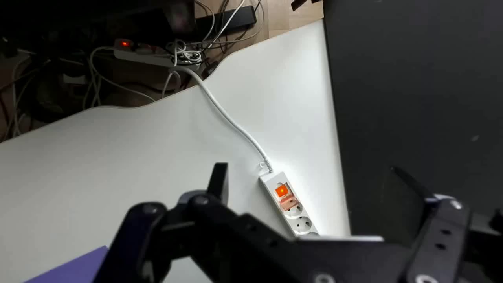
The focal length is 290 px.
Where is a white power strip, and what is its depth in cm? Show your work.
Pixel: (276, 184)
Opposite edges: (279, 211), (299, 199)
Span in the image = sqrt((299 - 279)^2 + (211 - 199)^2) = 23 px
Actual span: about 4.8 cm
Depth = focal length * actual span / span in the image = 290 * 4.8 / 23 = 60.5 cm
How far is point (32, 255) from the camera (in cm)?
53.2
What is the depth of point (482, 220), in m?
0.114
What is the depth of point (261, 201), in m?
0.607
